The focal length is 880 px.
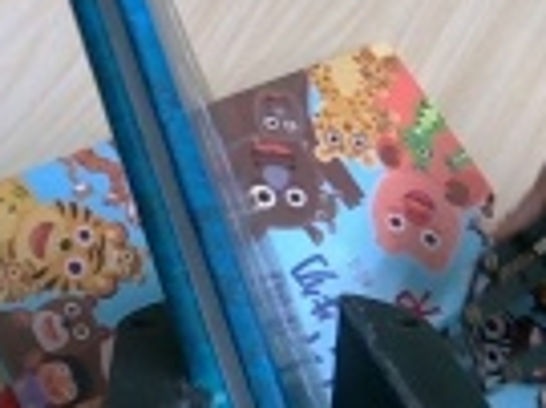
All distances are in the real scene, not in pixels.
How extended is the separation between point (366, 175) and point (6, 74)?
18.0 cm

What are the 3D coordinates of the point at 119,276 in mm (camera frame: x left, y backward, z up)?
(64, -358, -30)

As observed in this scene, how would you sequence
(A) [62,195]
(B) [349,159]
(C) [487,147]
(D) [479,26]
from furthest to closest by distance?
(D) [479,26], (C) [487,147], (B) [349,159], (A) [62,195]

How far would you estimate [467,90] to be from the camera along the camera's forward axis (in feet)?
1.704

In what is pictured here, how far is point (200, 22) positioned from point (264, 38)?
3.6cm

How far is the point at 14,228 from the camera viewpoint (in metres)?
0.352

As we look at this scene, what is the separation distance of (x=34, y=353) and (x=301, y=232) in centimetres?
13.4

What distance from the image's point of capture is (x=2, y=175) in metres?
0.399

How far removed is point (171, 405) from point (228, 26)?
0.417 metres

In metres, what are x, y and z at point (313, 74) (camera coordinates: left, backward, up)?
(-0.019, -0.449, 0.063)

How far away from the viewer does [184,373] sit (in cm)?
8.9

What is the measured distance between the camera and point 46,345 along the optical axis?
33.3cm

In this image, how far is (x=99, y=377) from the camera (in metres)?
0.335

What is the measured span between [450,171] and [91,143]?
17.9cm

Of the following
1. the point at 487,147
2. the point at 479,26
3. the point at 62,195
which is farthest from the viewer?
the point at 479,26

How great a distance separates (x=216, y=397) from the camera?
86 millimetres

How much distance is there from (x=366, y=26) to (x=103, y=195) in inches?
8.33

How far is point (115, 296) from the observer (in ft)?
1.159

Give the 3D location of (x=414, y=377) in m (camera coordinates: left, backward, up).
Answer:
(-0.014, -0.087, -0.017)

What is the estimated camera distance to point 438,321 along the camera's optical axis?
1.326ft

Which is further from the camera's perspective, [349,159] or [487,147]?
[487,147]

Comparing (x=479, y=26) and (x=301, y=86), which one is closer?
(x=301, y=86)
